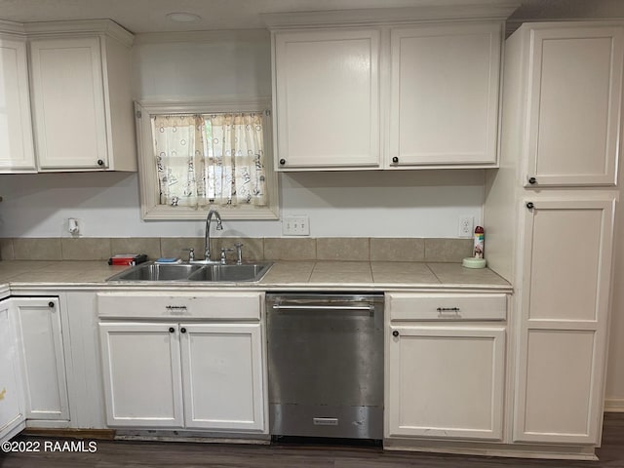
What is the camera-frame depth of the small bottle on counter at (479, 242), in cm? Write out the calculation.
Edges: (479, 225), (478, 258)
Actual size across the line of sight: about 18.7 cm
Apparent size = sqrt((479 - 478)^2 + (258 - 225)^2) = 33 px
Focal length: about 430 px
Distance = focal length * actual size / apparent size = 430 * 18.7 / 33 = 243.7 cm
